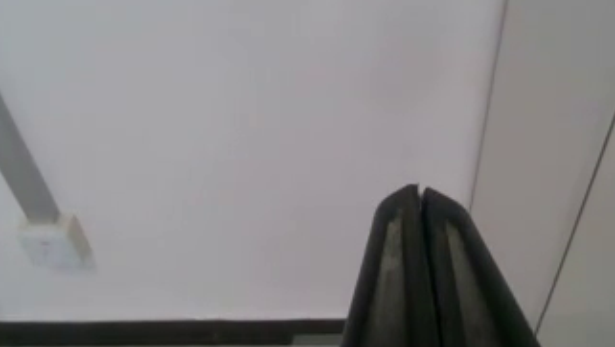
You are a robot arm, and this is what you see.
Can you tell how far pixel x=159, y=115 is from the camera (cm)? ~84.9 centimeters
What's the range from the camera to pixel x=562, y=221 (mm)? ~499 millimeters
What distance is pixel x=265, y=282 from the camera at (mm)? ~1079 millimeters
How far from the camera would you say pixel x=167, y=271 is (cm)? ~106.9 centimeters
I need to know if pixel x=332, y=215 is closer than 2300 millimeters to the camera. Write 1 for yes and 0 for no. 1
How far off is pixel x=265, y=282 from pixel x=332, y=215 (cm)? ~20.6 centimeters
